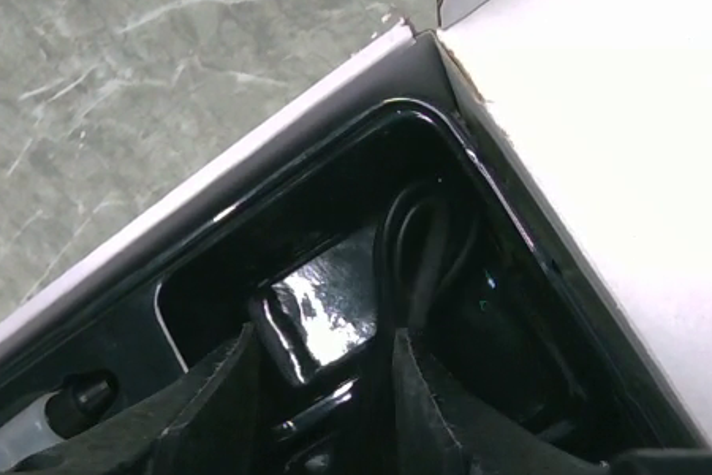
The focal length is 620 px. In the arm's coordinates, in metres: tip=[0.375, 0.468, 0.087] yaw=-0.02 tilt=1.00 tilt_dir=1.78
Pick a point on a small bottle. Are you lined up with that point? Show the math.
Small bottle: at (65, 412)
Spot straight below the gripper: (378, 345)
Error right in the picture ~ -0.091 m
Error up in the picture ~ -0.021 m
Picture right, in the arm's axes = (cos(yaw), sin(yaw)) = (cos(-0.02), sin(-0.02)) = (1.000, -0.020)
Picture up, in the arm's axes = (-sin(yaw), cos(yaw)) = (0.020, 1.000)
Move = error right * picture right + error up * picture up = -0.091 * (1.000, -0.020) + (-0.021) * (0.020, 1.000) = (-0.091, -0.019) m
Goal = tip + move = (0.375, 0.468) + (-0.091, -0.019) = (0.284, 0.449) m
Length of the move = sqrt((-0.091)**2 + (-0.019)**2) = 0.093 m
Lined up (within 0.02 m)? 0.093 >= 0.02, so no
